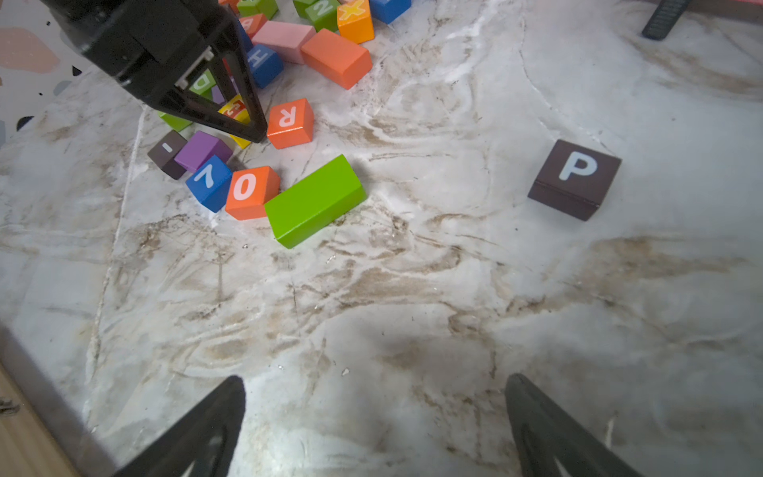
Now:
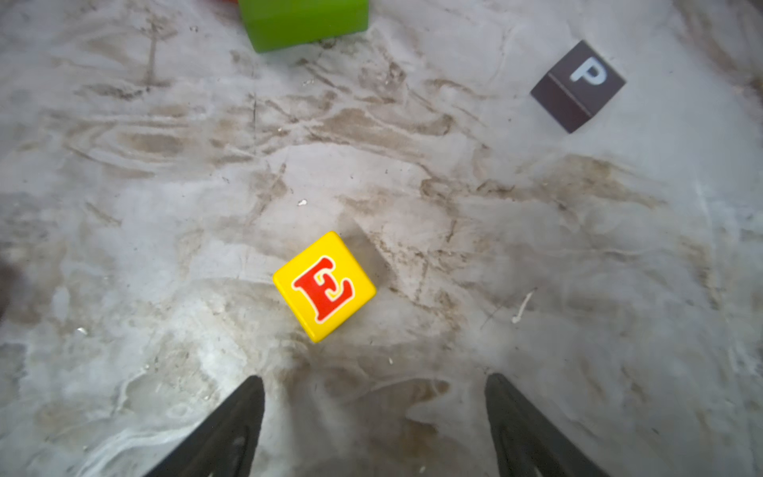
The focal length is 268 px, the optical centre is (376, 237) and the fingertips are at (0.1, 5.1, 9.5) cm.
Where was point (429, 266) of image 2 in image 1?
[482, 413]
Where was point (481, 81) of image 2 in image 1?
[476, 203]
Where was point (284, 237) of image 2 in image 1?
[336, 412]
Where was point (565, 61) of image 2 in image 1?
[550, 162]
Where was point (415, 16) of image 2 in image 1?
[403, 171]
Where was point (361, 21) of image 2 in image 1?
[361, 194]
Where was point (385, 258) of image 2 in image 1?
[433, 413]
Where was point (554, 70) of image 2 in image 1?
[541, 175]
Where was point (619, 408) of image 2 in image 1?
out of view
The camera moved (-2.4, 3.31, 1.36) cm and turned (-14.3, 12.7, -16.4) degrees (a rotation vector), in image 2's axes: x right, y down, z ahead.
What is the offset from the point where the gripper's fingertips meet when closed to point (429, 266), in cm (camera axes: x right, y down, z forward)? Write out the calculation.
In image 1: (482, 413)
Lens distortion: small, but non-square pixels can throw off triangulation
Depth ≈ 12.3 cm
Right of the camera = (x - centre x) × depth / focal length = (429 - 376) × 12.3 / 268 = 2.4 cm
Down from the camera = (y - centre y) × depth / focal length = (266 - 237) × 12.3 / 268 = 1.3 cm
From the fingertips = (right, down, depth) - fingertips = (2.4, 1.3, 12.3) - (0.1, 5.1, 9.5) = (2.3, -3.8, 2.8) cm
If I closed now, would that point be between the fingertips? no
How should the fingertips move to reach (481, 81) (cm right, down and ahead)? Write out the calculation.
In image 1: (476, 203)
Lens distortion: small, but non-square pixels can throw off triangulation
Depth ≈ 14.3 cm
Right of the camera ≈ 5.6 cm
Down from the camera ≈ -7.8 cm
From the fingertips = (right, down, depth) - fingertips = (5.6, -7.8, 14.3) - (0.1, 5.1, 9.5) = (5.5, -12.9, 4.8) cm
If I closed now, would that point be between the fingertips? no
